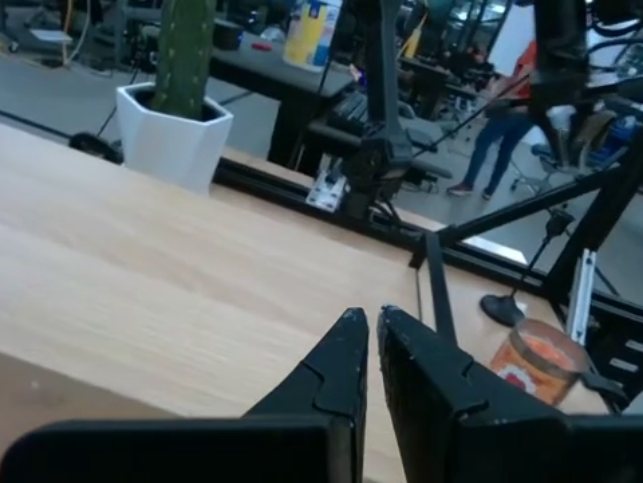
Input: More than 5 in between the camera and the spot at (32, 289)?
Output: Yes
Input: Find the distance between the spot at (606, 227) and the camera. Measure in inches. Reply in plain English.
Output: The range from the camera to the spot at (606, 227) is 25.6 in.
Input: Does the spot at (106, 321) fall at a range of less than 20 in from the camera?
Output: Yes
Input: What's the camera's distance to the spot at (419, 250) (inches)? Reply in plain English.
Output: The distance between the lens and the spot at (419, 250) is 13.2 in.
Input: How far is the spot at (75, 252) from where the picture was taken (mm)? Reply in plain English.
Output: The range from the camera to the spot at (75, 252) is 239 mm.
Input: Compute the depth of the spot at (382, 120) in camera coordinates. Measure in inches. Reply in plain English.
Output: The distance between the lens and the spot at (382, 120) is 26.2 in.
